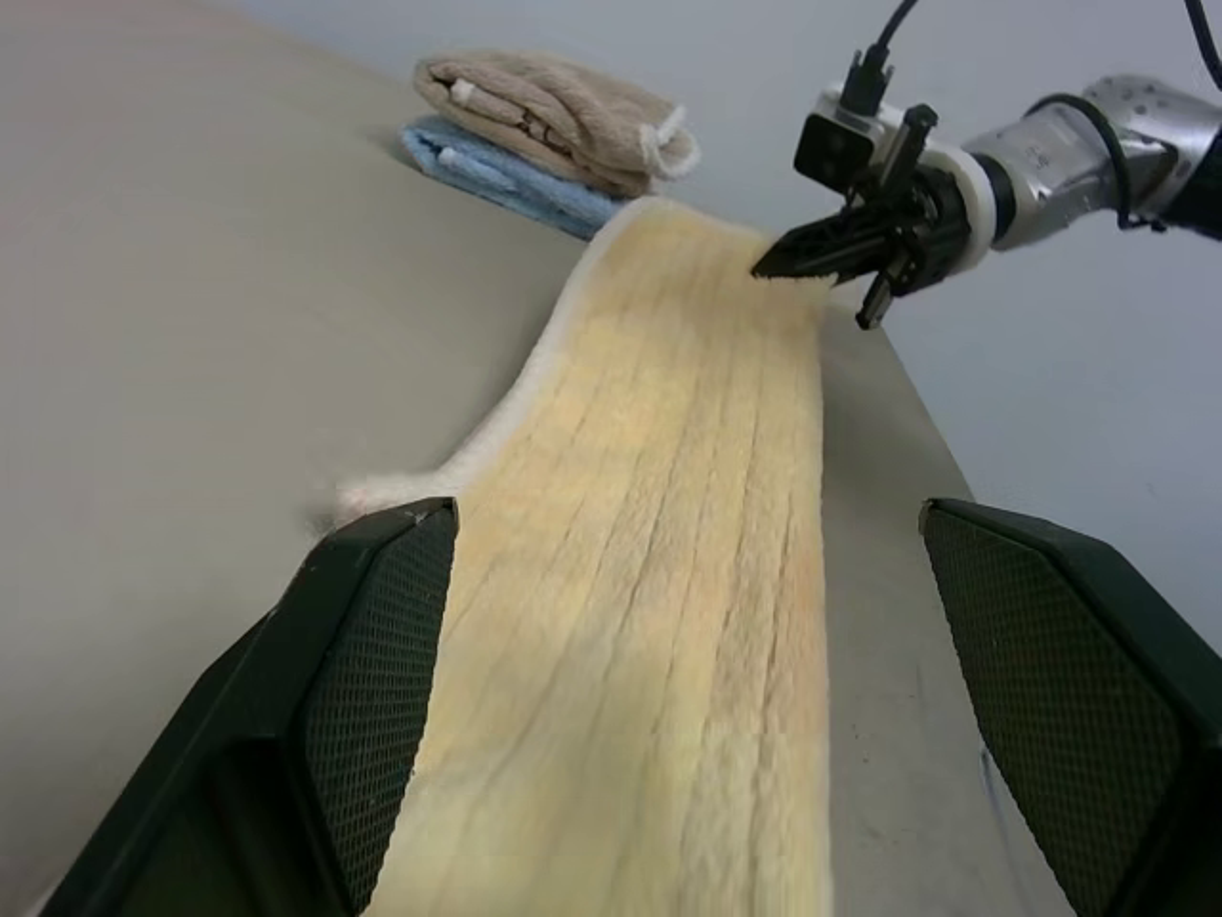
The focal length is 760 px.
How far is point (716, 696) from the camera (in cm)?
18.5
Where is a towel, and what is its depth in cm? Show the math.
Location: (587, 125)
Opposite edges: (418, 64), (694, 166)
Size in the image = sqrt((694 - 418)^2 + (166 - 64)^2) = 294 px
Real size: about 17.7 cm
Distance = focal length * real size / size in the image = 760 * 17.7 / 294 = 45.8 cm
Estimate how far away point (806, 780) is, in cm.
17.3
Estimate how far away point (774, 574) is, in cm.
23.3
